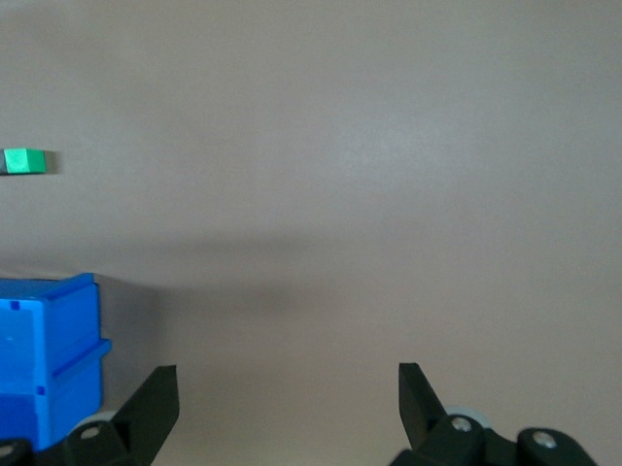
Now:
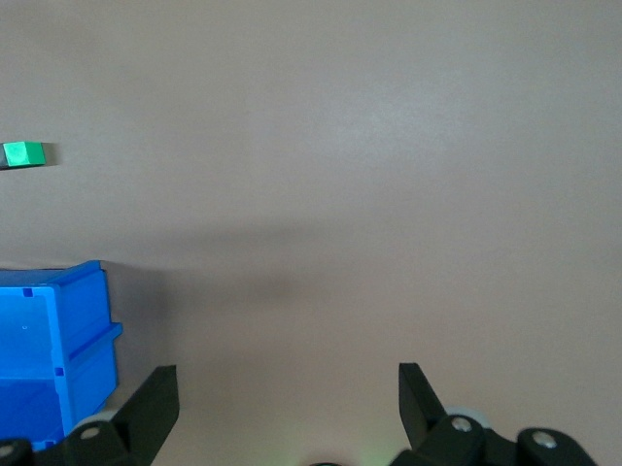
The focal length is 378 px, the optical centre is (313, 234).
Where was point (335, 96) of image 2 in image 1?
[345, 120]
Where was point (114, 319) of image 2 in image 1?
[103, 336]
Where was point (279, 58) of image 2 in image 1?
[290, 80]
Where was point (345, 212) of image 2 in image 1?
[349, 237]
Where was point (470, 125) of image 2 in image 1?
[480, 157]
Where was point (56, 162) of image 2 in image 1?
[57, 171]
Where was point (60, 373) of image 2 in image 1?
[42, 392]
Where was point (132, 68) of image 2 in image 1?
[141, 81]
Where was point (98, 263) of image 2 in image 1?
[91, 276]
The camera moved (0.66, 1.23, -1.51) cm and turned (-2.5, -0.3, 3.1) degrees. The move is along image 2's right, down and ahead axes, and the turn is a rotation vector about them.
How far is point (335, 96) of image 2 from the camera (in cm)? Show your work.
Same point in image 1: (345, 120)
Lens distortion: small
Without the rotation = (345, 120) rotated by (2.5, 0.3, -3.1) degrees = (341, 100)
Shift in x = 341 - 335 = 6 px, too small to triangulate
Depth by eye: about 57.5 cm
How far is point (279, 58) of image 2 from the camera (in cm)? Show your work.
Same point in image 1: (290, 80)
Lens distortion: small
Without the rotation = (290, 80) rotated by (2.5, 0.3, -3.1) degrees = (283, 62)
Shift in x = 283 - 279 = 4 px, too small to triangulate
Depth by eye: about 57.0 cm
